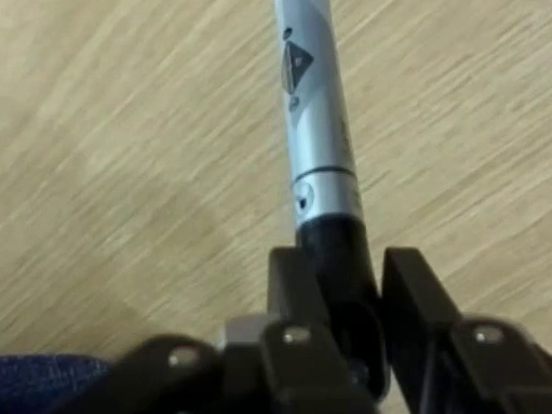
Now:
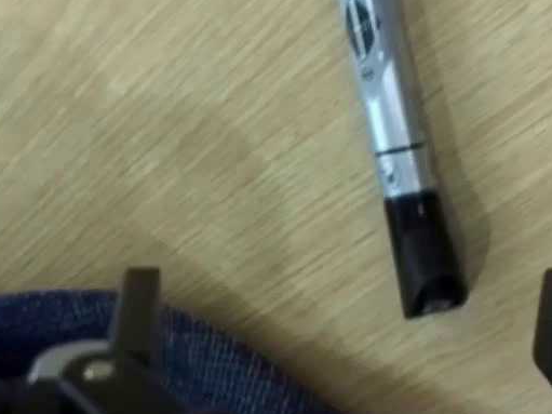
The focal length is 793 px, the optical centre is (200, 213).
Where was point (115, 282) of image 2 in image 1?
[89, 348]
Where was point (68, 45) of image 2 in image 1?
[51, 125]
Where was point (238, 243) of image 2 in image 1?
[204, 310]
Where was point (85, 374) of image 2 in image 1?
on the gripper
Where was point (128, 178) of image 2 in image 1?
[103, 248]
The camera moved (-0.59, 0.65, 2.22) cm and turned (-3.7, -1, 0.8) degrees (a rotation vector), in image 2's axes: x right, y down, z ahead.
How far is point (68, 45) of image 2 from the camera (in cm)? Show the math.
Same point in image 1: (51, 125)
Lens distortion: small
With the camera's turn undone = (51, 125) rotated by (3.7, 1, -0.8) degrees = (62, 75)
Parallax in y = 75 - 45 = 30 px
Pixels from centre = 75 - 213 = -138 px
Depth = (focal length × move down - pixels from centre × move ahead) / parallax = (793 × 0.65 - (-138) × 2.22) / 30 = (515.45 - (-306.36)) / 30 = 821.81 / 30 = 27.4 cm
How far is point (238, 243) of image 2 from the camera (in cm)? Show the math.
Same point in image 1: (204, 310)
Lens distortion: small
With the camera's turn undone = (204, 310) rotated by (3.7, 1, -0.8) degrees = (219, 258)
Parallax in x = 219 - 238 = -19 px
Pixels from centre = 219 - 200 = 19 px
Depth = (focal length × move right - pixels from centre × move ahead) / parallax = (793 × (-0.59) - 19 × 2.22) / (-19) = (-467.87 - 42.18) / (-19) = -510.05 / (-19) = 26.8 cm
